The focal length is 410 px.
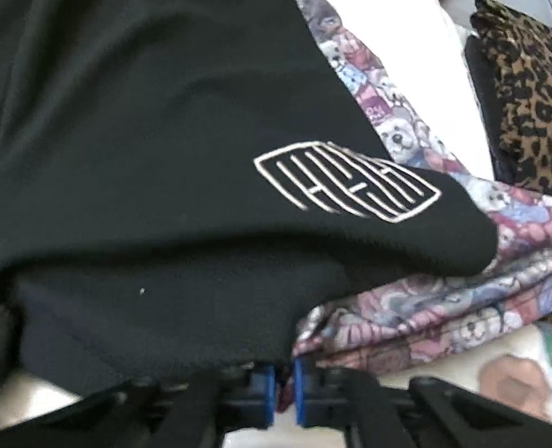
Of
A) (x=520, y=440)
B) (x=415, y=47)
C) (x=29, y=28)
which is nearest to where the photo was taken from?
(x=520, y=440)

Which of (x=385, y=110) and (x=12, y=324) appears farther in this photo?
(x=385, y=110)

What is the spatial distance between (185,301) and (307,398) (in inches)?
4.20

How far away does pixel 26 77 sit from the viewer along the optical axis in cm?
20.0

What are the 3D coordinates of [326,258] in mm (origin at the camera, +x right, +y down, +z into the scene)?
(25, 17, 196)

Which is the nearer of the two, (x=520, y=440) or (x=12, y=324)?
(x=520, y=440)

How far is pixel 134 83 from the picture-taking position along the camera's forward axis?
0.736ft

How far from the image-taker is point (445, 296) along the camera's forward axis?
0.20 m

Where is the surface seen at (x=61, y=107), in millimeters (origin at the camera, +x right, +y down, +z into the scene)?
(-125, -70, 203)

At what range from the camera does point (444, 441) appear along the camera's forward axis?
0.217ft

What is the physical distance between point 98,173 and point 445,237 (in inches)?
7.22

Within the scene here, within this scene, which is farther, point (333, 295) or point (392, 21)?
point (392, 21)

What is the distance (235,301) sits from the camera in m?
0.19

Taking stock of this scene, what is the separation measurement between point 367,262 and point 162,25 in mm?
208

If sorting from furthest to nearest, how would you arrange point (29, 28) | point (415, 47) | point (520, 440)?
point (415, 47), point (29, 28), point (520, 440)

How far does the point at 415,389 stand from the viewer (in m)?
0.09

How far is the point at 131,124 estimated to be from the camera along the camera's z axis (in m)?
0.21

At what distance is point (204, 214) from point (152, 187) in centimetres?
3.5

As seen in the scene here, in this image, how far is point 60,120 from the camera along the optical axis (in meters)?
0.20

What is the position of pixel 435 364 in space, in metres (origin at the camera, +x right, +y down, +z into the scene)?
(0.096, 0.084, 0.218)

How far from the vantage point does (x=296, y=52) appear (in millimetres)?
268

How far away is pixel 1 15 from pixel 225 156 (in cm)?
19.8

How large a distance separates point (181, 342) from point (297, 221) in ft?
0.26
